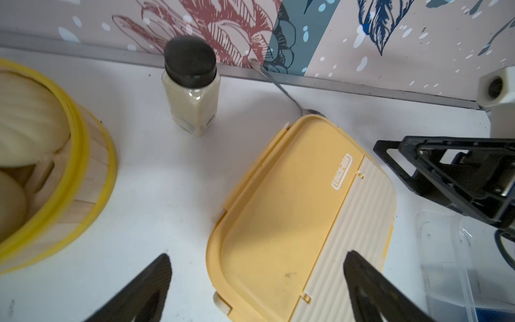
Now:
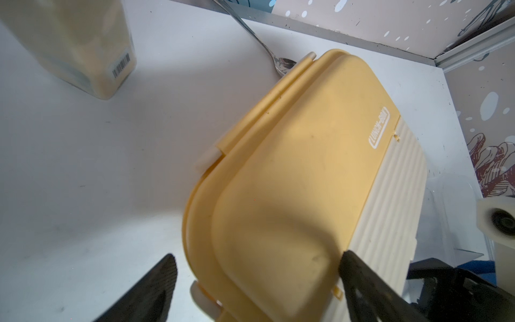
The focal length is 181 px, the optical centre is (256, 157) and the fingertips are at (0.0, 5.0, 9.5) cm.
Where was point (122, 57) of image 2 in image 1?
[211, 116]
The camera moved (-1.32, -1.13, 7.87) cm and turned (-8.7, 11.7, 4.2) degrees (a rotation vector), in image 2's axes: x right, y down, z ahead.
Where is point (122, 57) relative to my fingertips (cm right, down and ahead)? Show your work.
Same point in image 1: (211, 116)
Lens distortion: small
With the camera's turn undone = (211, 116) rotated by (8.7, -11.7, -4.2) degrees = (161, 86)
Disparity in x = 161 - 122 = 39 px
Pixels from centre = 161 - 256 = -95 px
Depth = (focal length × move right - pixels from centre × move ahead) / disparity = (181 × (-1.32) - (-95) × 7.87) / 39 = (-238.92 - (-747.65)) / 39 = 508.73 / 39 = 13.0 cm
Right of the camera ≈ -9.6 cm
Down from the camera ≈ -6.7 cm
Offset = (right, down, depth) - fingertips = (-9.6, -6.7, 13.0) - (0.0, 5.0, 9.5) = (-9.6, -11.7, 3.5) cm
Between the fingers? no
